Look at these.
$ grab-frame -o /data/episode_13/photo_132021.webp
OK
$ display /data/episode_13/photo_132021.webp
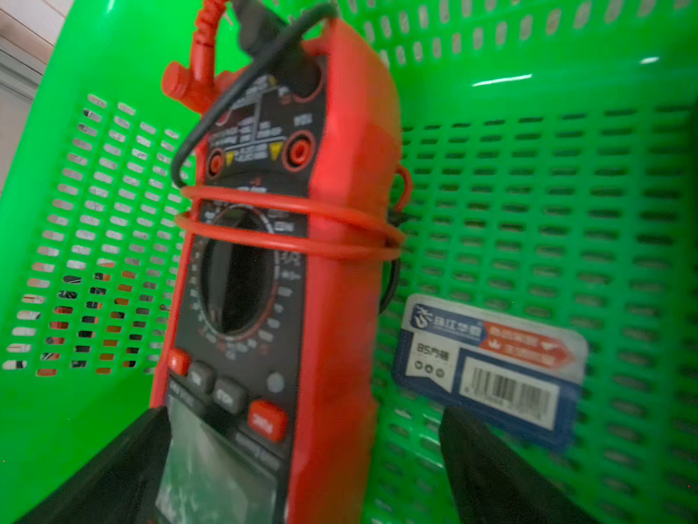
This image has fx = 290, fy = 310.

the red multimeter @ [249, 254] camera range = 85 millimetres
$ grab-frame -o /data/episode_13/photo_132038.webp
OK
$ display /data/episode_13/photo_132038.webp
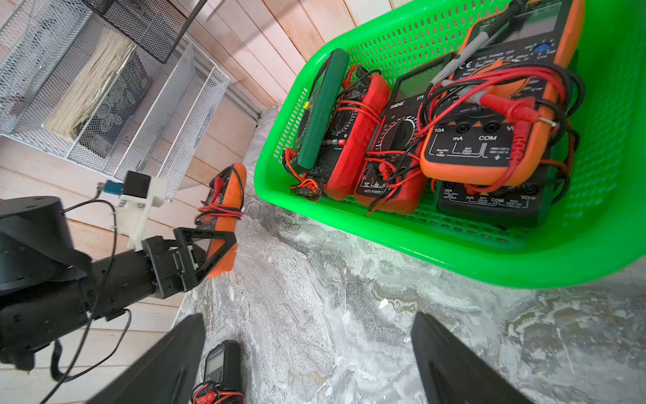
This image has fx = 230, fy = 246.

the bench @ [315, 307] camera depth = 316 millimetres
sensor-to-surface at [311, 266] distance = 350 millimetres
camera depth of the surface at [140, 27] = 423 millimetres
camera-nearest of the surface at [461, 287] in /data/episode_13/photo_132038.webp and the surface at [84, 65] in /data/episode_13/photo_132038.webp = the surface at [461, 287] in /data/episode_13/photo_132038.webp
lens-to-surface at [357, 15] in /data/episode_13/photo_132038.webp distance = 402 millimetres
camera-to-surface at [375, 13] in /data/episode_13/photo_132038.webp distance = 386 millimetres
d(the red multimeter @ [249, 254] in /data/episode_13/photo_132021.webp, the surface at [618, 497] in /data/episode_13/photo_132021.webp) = 128 millimetres
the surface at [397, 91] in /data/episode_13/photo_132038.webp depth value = 309 millimetres
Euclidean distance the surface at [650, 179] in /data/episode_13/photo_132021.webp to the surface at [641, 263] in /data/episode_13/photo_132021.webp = 26 millimetres
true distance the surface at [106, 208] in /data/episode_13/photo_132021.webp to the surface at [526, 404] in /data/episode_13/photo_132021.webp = 209 millimetres
